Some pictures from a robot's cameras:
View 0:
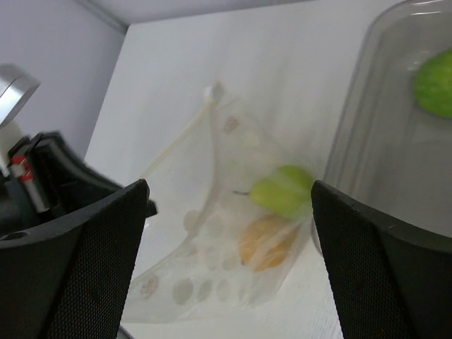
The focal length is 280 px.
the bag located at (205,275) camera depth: 18.7 in
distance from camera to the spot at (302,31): 20.0 in
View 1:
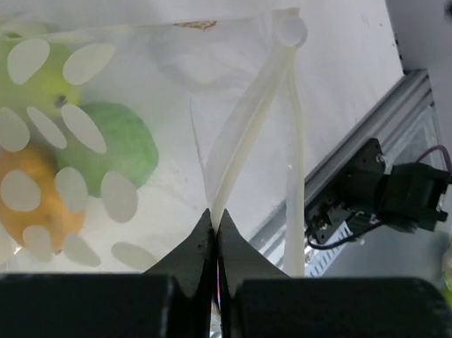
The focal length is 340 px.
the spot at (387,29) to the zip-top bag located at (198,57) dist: 15.1 in
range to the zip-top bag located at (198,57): 14.7 in
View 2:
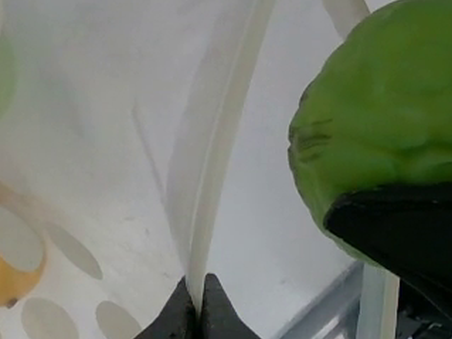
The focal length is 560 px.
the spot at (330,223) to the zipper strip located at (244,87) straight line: 11.5 in
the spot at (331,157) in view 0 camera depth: 16.0 in
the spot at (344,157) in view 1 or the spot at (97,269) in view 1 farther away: the spot at (344,157) in view 1
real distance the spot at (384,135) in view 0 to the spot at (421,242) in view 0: 14.4 in
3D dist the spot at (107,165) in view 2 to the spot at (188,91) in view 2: 3.1 in
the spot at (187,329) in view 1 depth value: 1.9 in
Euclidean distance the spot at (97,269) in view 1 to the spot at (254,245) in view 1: 8.1 in
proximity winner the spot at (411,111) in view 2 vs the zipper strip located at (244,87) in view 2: the spot at (411,111) in view 2
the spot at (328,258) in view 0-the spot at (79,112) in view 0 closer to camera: the spot at (328,258) in view 0
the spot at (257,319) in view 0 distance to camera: 16.2 in
